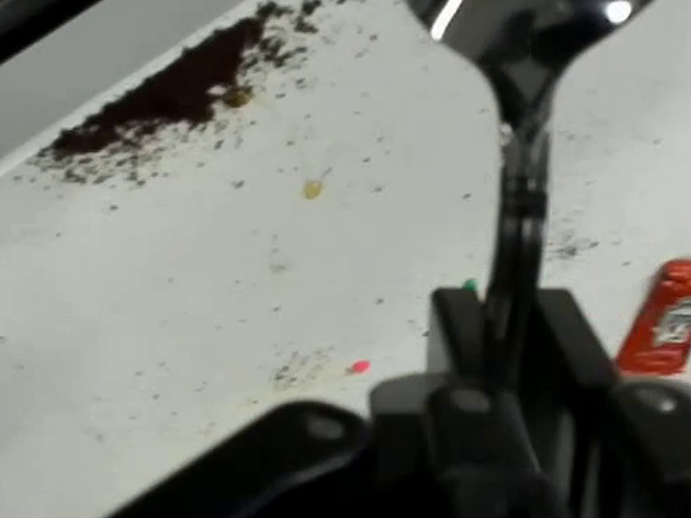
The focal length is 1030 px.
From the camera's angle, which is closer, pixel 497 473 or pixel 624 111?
pixel 497 473

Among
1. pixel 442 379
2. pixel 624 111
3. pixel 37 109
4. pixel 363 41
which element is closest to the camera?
pixel 442 379

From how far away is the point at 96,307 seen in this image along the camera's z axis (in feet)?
0.957

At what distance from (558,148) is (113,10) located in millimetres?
152

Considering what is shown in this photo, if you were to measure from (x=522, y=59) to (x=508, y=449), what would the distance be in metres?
0.060

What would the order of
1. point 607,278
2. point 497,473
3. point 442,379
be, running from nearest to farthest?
point 497,473 < point 442,379 < point 607,278

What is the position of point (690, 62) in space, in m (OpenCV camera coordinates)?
(0.114, -0.065, 0.347)

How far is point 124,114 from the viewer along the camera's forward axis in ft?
0.845

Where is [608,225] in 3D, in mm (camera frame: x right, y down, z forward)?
(96, -12, 382)

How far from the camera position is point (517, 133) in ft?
0.504

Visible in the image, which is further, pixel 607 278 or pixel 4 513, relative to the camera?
pixel 607 278

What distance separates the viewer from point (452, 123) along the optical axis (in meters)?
0.313

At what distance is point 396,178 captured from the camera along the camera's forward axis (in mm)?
315

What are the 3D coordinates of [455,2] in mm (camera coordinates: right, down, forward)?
(15, -36, 143)

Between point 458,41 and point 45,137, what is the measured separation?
0.454ft

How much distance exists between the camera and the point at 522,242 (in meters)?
0.159

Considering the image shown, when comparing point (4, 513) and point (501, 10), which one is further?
point (4, 513)

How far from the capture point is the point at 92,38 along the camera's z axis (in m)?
0.264

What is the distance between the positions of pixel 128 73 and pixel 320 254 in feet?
0.302

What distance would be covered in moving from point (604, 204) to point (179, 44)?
18.2 cm

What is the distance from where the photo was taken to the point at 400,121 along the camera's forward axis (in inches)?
11.92

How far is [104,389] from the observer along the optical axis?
312 mm

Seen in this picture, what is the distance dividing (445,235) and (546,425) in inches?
7.73
